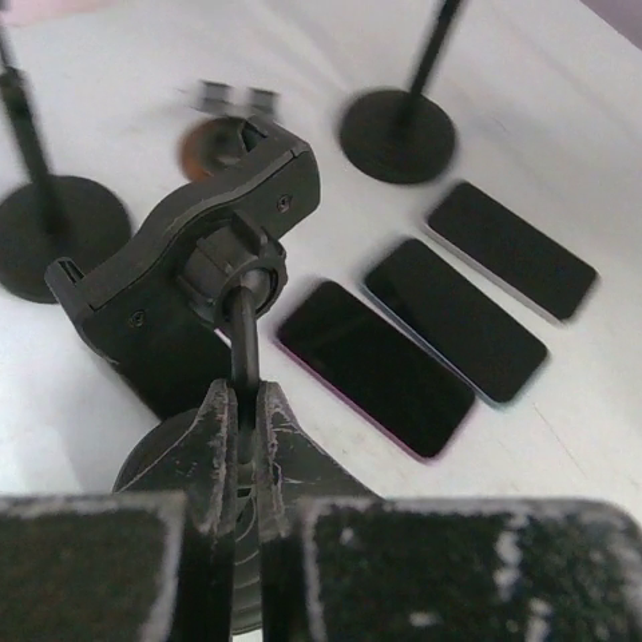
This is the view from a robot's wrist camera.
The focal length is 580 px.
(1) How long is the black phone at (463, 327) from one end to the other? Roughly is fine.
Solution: about 14 centimeters
